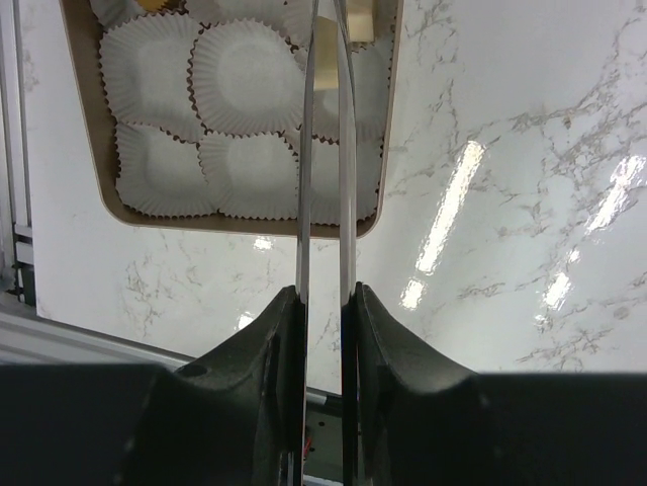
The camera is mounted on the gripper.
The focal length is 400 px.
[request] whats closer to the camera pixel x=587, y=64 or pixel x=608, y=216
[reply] pixel x=587, y=64
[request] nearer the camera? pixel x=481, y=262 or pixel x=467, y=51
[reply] Pixel x=467, y=51 is closest.
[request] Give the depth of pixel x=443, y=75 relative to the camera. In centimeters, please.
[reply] Estimated at 26.8 centimeters.
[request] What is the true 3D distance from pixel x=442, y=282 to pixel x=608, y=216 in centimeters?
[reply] 13.4 centimeters or so.
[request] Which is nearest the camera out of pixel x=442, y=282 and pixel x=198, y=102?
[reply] Pixel x=198, y=102 is closer.
